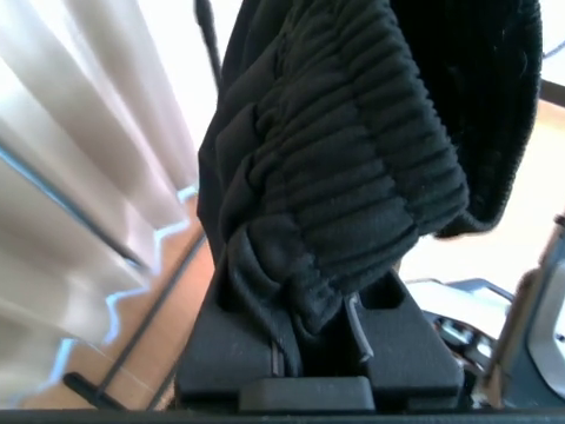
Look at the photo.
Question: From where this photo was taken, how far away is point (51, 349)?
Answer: Maybe 114.5 cm.

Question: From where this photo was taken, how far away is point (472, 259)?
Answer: Maybe 133.1 cm.

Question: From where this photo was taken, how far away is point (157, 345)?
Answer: Maybe 123.5 cm.

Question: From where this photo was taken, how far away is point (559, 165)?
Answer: Maybe 147.6 cm.

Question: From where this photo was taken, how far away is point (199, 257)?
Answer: Maybe 136.1 cm.

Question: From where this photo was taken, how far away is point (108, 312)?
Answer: Maybe 127.8 cm.

